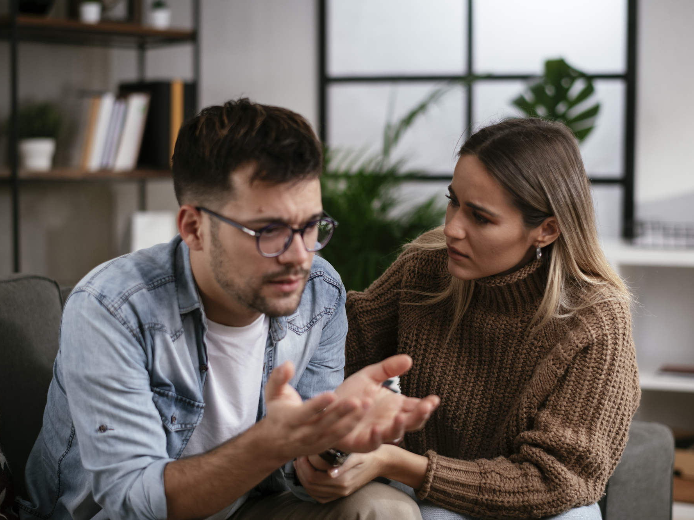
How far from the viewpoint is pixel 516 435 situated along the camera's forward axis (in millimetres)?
1455

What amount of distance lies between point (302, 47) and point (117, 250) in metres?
1.20

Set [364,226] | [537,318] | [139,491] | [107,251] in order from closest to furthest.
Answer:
[139,491], [537,318], [364,226], [107,251]

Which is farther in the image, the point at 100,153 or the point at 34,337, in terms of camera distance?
the point at 100,153

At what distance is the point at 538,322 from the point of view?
1.50 meters

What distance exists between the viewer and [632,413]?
4.63 ft

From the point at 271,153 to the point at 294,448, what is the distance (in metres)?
0.42

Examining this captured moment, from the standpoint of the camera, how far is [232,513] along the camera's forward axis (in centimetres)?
135

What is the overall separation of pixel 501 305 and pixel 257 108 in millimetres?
673

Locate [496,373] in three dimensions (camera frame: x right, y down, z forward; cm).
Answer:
(30, 23, 154)

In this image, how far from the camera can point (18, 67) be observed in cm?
297

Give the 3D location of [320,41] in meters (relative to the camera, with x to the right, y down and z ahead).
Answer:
(-0.12, -0.97, 3.38)

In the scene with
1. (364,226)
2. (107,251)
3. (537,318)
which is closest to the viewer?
(537,318)

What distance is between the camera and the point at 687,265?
2599 millimetres

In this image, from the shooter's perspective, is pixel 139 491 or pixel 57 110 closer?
pixel 139 491

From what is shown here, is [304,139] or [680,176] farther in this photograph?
[680,176]

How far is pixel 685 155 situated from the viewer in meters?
2.98

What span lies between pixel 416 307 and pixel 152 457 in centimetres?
71

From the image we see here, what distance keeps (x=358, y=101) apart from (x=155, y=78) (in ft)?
2.95

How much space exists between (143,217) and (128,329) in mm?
2055

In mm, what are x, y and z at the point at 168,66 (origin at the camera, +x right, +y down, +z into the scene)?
(-787, -853, 3359)

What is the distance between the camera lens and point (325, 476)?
1.23 meters

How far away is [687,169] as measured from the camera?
298cm
